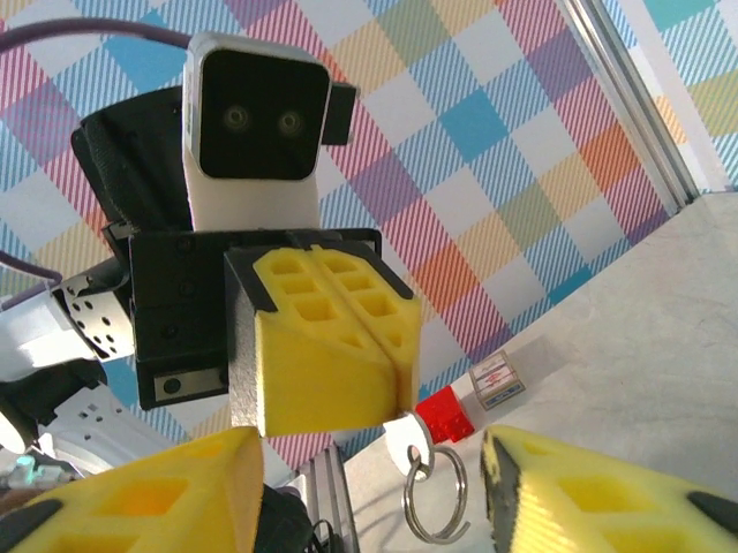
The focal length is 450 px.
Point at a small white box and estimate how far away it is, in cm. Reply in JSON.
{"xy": [496, 380], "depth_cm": 58.2}
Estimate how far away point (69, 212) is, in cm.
64.7
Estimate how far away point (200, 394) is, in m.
0.17
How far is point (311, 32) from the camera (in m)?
0.67
